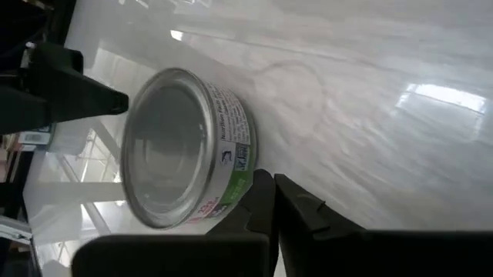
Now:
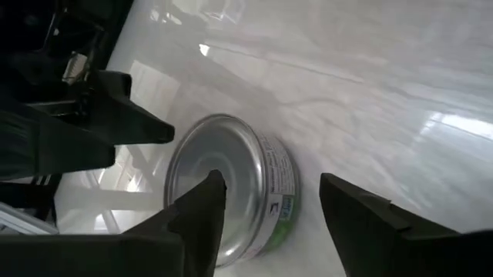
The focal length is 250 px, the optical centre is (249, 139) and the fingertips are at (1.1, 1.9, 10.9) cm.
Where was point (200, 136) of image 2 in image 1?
[152, 99]
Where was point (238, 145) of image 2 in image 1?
[190, 103]
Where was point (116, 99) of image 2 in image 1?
[62, 71]
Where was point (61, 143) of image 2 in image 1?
out of view
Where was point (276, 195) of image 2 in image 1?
[228, 143]
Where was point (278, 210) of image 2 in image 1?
[232, 159]
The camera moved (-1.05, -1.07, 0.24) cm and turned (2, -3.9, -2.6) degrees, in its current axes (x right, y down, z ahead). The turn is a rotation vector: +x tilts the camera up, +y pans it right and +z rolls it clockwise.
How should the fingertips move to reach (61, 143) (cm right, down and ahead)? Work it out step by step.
In image 1: out of view, so can't triangulate
Depth by eye: about 11.5 cm
Right of the camera: about -8.8 cm
Down from the camera: about 0.2 cm
From the fingertips = (right, down, depth) - fingertips = (-8.8, 0.2, 11.5) - (1.1, 1.9, 10.9) = (-9.9, -1.7, 0.6) cm
If I closed now, would that point be between the fingertips? no
